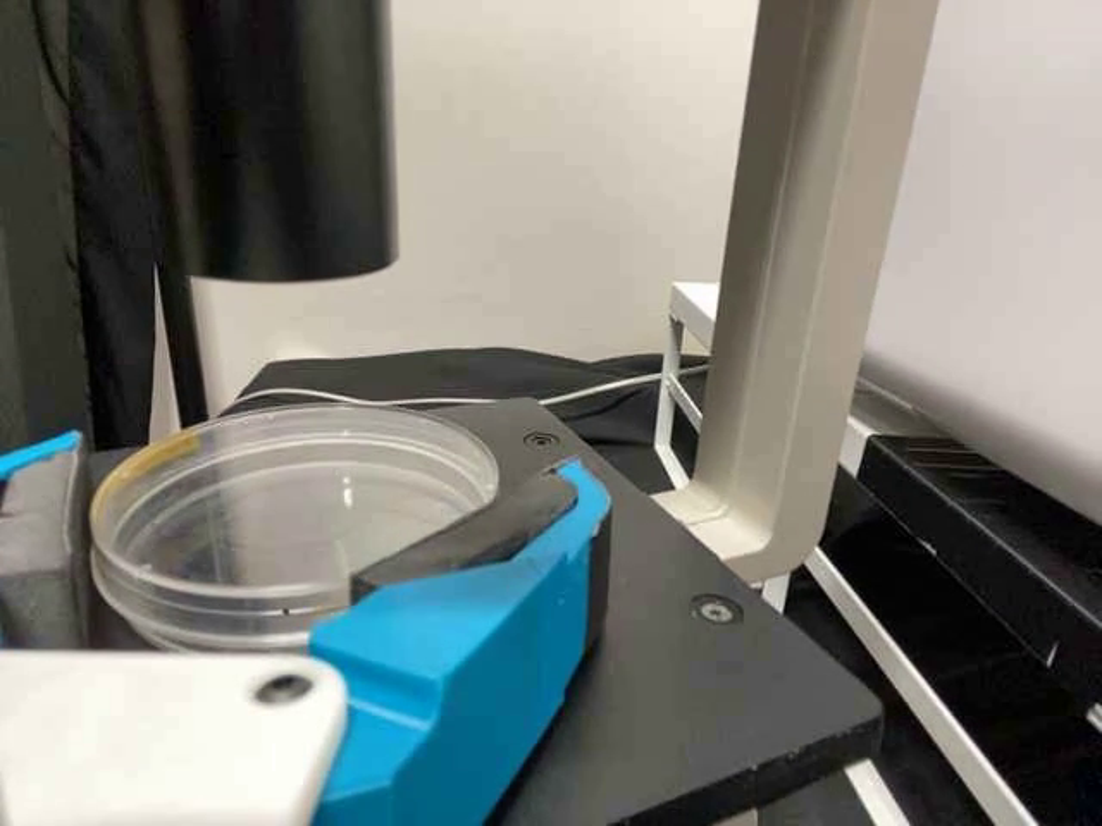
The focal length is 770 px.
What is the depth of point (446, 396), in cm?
72.2
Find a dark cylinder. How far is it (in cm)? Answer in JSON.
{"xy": [278, 138], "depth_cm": 12.7}
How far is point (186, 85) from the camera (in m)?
0.123
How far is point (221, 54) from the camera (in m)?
0.120
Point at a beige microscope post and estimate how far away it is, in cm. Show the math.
Position in the image: (777, 291)
Opposite edges: (724, 268), (874, 299)
Span in the image = sqrt((874 - 724)^2 + (299 - 268)^2) = 153 px
Actual span ≈ 4.1 cm
Depth = focal length * actual span / span in the image = 770 * 4.1 / 153 = 20.6 cm
